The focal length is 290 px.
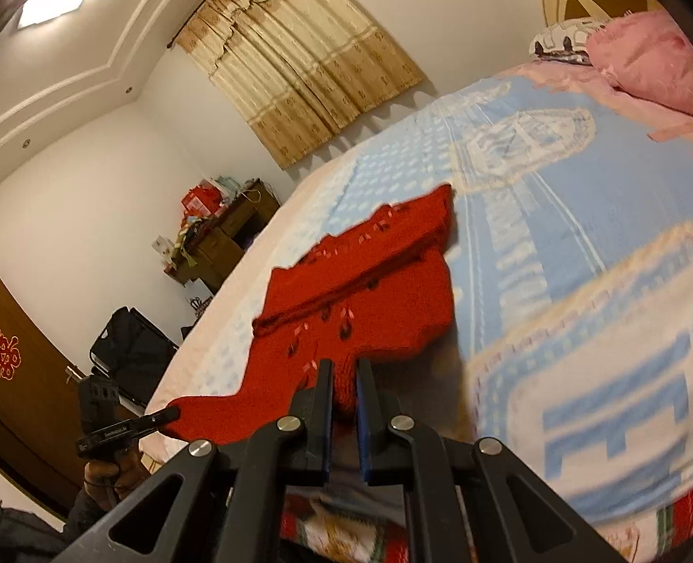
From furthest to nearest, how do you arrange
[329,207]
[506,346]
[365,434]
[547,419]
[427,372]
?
[329,207], [427,372], [506,346], [547,419], [365,434]

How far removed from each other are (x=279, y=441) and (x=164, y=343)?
230.3 centimetres

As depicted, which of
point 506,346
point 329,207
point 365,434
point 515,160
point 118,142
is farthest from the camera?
point 118,142

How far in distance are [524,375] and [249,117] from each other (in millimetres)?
2927

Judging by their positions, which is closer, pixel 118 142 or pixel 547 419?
pixel 547 419

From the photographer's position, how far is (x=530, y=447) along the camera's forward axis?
0.13m

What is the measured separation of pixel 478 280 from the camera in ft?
0.89

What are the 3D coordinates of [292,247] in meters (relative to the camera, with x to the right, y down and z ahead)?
(-0.151, -0.096, 0.797)

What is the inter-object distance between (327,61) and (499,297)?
8.181ft

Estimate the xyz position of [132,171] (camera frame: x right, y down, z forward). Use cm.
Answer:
(-216.5, -114.6, 216.8)

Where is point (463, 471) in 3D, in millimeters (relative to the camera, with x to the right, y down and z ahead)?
(32, 50, 60)

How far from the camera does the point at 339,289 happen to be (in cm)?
42.9

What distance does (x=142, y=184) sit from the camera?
2240 mm

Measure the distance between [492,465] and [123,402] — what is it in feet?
8.00

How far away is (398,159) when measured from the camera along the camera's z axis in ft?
2.61

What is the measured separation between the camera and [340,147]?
2.44m

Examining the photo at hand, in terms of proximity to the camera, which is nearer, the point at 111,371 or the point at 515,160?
the point at 515,160

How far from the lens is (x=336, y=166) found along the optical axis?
1367 mm

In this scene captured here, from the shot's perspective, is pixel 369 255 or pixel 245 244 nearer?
pixel 369 255

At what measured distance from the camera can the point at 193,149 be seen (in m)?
2.72

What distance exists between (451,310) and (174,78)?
356.8 centimetres

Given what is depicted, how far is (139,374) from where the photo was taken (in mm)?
1628

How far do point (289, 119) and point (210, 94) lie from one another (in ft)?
3.27
